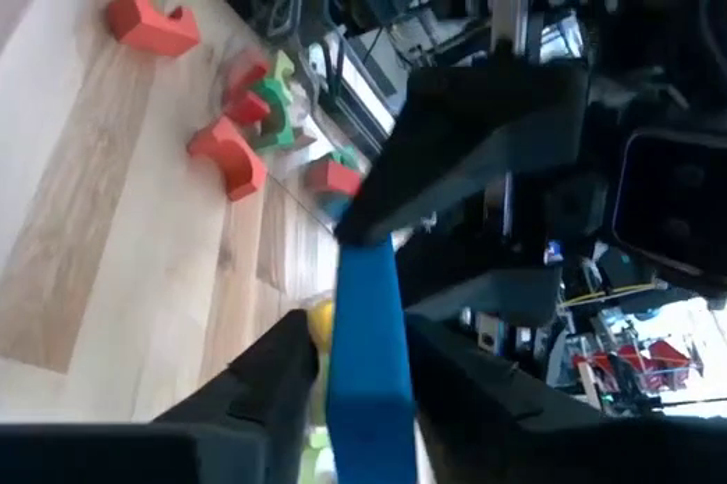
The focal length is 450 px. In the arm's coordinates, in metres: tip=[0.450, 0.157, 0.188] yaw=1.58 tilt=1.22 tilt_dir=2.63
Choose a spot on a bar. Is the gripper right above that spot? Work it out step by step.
Bar: pixel (368, 334)
Going straight down, the gripper lands at: (8, 431)
Offset right in the image ≈ -0.016 m (as if seen from straight overhead; perspective puts the point's pixel right of the landing spot)
Offset up in the image ≈ -0.010 m (as if seen from straight overhead; perspective puts the point's pixel above the landing spot)
Image right, in the arm's axes = (cos(yaw), sin(yaw)) = (cos(1.58), sin(1.58)) = (-0.009, 1.000)
Image up, in the arm's axes = (-sin(yaw), cos(yaw)) = (-1.000, -0.009)
Move = offset right × image right + offset up × image up = -0.016 × (-0.009, 1.000) + (-0.010) × (-1.000, -0.009) = (0.010, -0.016) m
Goal = tip + move = (0.450, 0.157) + (0.010, -0.016) = (0.460, 0.141) m
Distance to move = √(0.010² + (-0.016)²) = 0.019 m
Lined up (within 0.02 m)? 0.019 < 0.02, so yes
